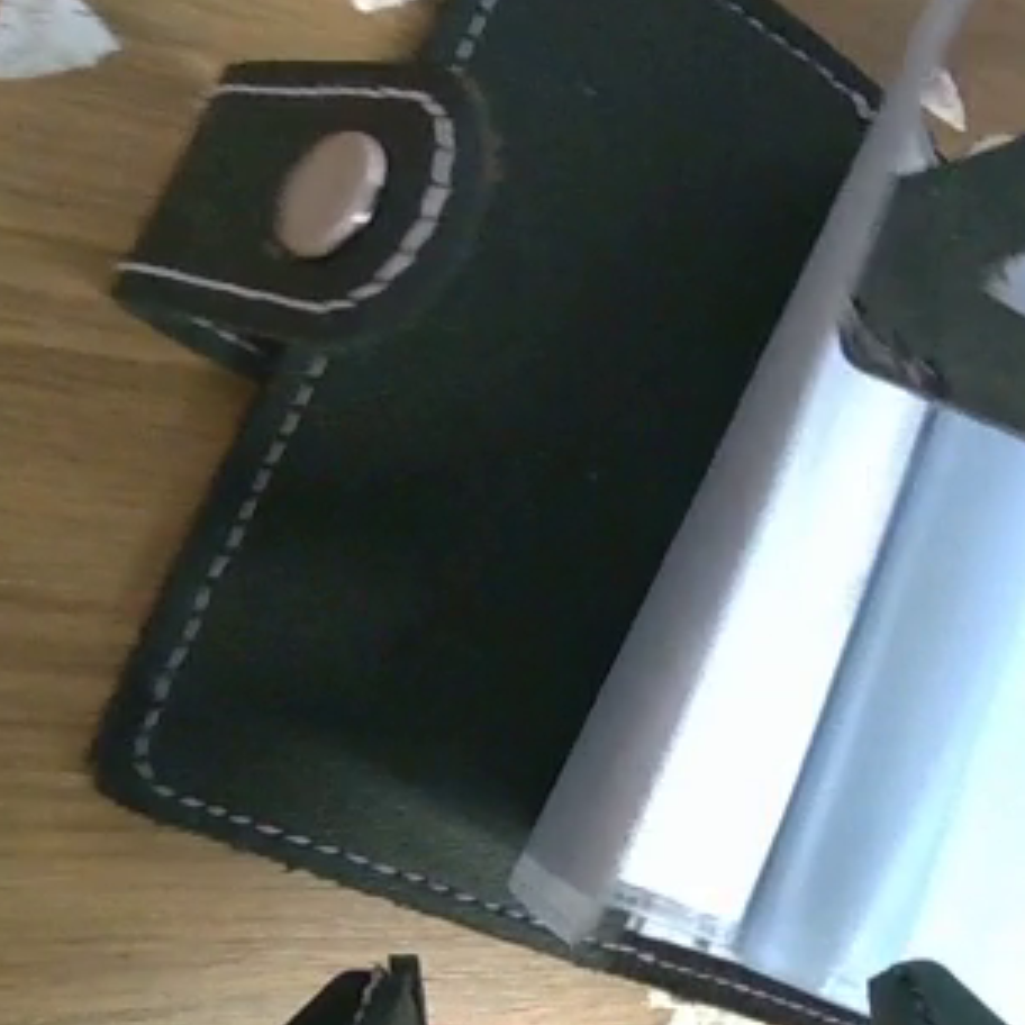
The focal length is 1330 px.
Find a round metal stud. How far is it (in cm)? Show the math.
Pixel: (325, 200)
Edges: (281, 244), (379, 146)
Apparent size = sqrt((379 - 281)^2 + (244 - 146)^2) = 139 px
Actual size ≈ 1.0 cm
Depth = focal length * actual size / apparent size = 1330 * 1.0 / 139 = 9.6 cm
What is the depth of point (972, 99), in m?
0.170
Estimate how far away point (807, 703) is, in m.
0.153
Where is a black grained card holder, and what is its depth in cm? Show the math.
Pixel: (507, 375)
Edges: (136, 249), (705, 460)
Apparent size = sqrt((705 - 136)^2 + (460 - 249)^2) = 607 px
Actual size ≈ 6.1 cm
Depth = focal length * actual size / apparent size = 1330 * 6.1 / 607 = 13.4 cm
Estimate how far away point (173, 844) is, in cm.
12.5
